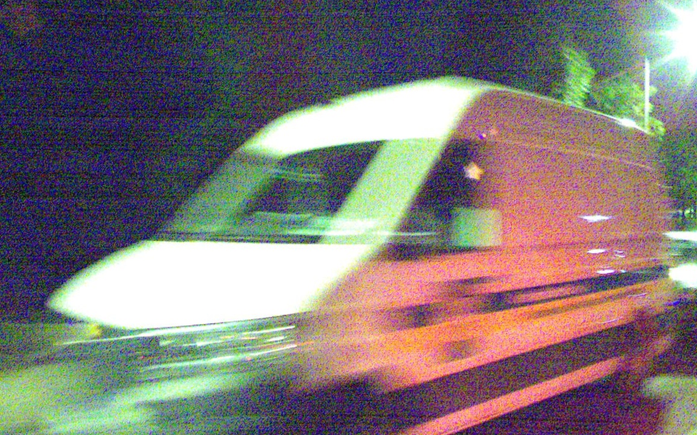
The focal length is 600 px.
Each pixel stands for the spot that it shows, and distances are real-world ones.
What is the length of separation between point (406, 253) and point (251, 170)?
1726mm

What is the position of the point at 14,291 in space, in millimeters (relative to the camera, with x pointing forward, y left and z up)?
(7654, 4538, -974)

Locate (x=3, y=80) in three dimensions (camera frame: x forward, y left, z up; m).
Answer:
(5.68, 3.47, 1.34)

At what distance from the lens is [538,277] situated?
14.2 feet

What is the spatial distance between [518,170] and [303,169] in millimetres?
1524

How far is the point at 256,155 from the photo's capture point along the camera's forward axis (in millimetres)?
4852

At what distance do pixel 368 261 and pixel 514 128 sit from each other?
1.81 meters

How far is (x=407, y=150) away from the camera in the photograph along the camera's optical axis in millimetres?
3492

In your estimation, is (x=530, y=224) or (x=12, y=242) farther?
(x=12, y=242)

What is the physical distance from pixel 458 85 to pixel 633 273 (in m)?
2.59

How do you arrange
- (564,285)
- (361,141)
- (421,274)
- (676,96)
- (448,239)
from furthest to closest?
1. (676,96)
2. (564,285)
3. (448,239)
4. (361,141)
5. (421,274)

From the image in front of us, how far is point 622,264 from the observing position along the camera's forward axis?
536 cm

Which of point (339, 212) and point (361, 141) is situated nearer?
point (339, 212)

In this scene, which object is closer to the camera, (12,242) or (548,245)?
(548,245)

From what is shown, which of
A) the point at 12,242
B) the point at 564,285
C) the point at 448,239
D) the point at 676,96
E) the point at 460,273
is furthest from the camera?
the point at 676,96

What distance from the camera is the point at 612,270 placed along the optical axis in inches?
205

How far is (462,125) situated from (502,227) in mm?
705

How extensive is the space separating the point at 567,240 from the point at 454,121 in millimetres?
1530

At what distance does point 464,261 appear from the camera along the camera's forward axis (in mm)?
3736

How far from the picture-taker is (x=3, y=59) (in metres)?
5.68

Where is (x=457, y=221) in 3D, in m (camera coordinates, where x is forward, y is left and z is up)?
(4.27, -0.75, -0.03)

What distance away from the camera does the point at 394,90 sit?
14.5 feet

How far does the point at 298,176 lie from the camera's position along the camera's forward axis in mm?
4581
